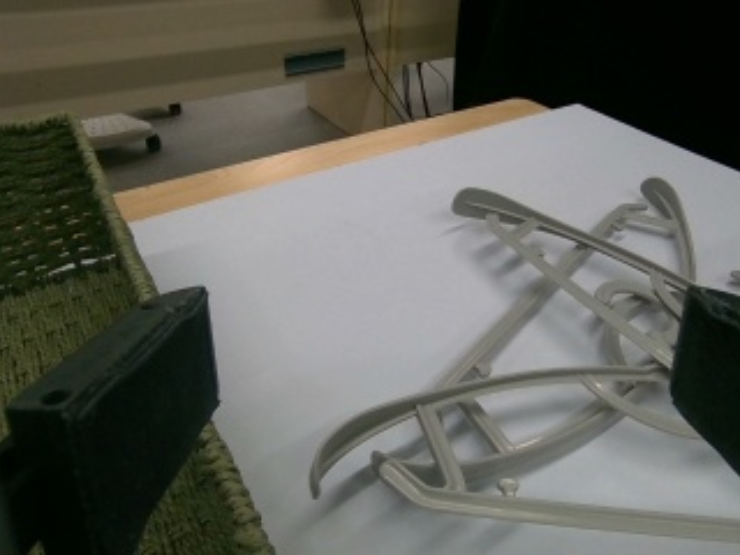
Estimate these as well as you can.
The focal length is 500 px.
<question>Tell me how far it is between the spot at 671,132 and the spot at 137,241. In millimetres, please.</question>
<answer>About 1042 millimetres.</answer>
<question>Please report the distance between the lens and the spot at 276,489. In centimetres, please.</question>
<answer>About 25.4 centimetres.</answer>
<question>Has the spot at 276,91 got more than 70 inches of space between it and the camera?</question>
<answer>Yes.</answer>
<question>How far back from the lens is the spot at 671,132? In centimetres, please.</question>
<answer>About 100.6 centimetres.</answer>
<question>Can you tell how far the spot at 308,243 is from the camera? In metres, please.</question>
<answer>About 0.420 metres.</answer>
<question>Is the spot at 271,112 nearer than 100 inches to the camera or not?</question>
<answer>Yes.</answer>
